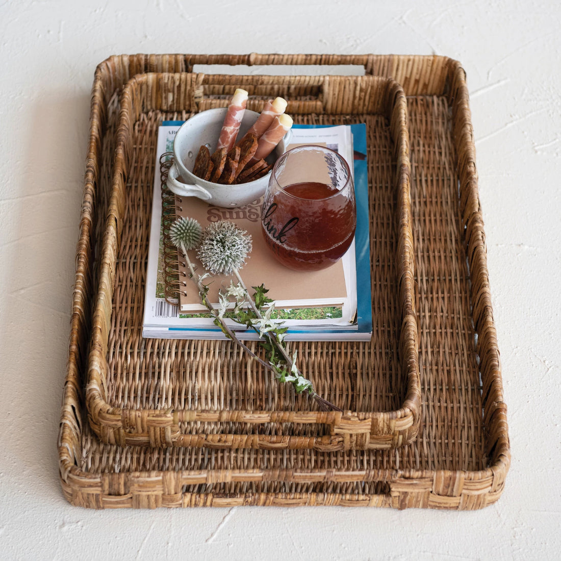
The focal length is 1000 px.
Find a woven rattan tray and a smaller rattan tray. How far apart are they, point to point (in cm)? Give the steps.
Woven rattan tray: pixel (446, 337), depth ≈ 99.2 cm
Smaller rattan tray: pixel (218, 367), depth ≈ 96.5 cm
Offset in the image plane ≈ 22.6 cm
Depth offset = 99.2 − 96.5 = 2.7 cm
Distance = √(offset in the image plane² + depth offset²) = √(22.6² + 2.7²) = 22.8 cm
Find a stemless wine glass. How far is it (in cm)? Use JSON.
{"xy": [309, 208], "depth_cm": 92.9}
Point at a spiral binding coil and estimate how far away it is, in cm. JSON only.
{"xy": [168, 244], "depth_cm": 101.8}
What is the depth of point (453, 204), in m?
1.07
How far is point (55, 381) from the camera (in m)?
0.98
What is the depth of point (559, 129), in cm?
115.1
